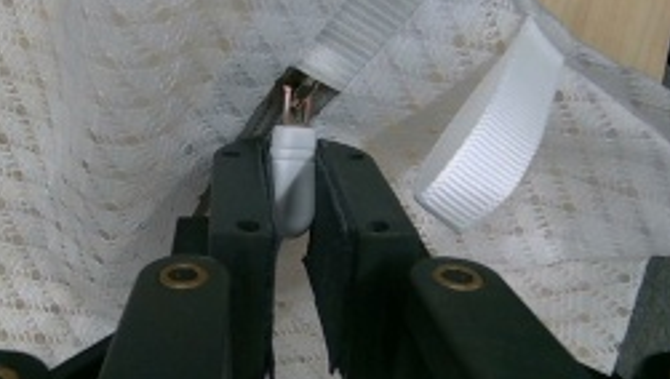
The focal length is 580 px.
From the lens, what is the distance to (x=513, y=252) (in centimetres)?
15.9

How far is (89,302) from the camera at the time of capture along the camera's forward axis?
12.3cm

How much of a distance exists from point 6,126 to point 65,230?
0.095ft

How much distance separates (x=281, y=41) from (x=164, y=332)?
3.29 inches

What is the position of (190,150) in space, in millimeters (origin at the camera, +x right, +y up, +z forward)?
(-33, 9, 130)

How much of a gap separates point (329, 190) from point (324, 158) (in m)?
0.012

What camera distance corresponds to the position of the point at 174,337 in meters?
0.059

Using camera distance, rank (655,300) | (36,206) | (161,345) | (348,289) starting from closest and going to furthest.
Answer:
(161,345) → (348,289) → (36,206) → (655,300)

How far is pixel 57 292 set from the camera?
12.2 cm

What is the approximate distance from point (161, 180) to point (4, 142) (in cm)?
4.0

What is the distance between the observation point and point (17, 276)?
120 millimetres

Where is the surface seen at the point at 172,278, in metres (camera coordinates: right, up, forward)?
(-0.020, -0.011, 0.071)

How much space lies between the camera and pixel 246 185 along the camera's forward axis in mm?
94

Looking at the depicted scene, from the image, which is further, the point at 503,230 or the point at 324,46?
the point at 503,230

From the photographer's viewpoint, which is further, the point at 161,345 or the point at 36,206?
the point at 36,206

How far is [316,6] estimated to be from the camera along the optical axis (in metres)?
0.126

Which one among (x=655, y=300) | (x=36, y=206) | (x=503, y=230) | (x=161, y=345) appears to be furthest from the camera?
(x=655, y=300)

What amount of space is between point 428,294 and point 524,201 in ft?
0.311

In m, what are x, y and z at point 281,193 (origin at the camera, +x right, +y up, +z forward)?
(-0.010, -0.001, 0.106)

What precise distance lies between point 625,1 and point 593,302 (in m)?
0.136

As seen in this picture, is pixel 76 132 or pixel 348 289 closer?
pixel 348 289

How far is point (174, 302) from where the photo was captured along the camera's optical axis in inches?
2.54

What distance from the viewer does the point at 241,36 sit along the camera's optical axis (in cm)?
12.7
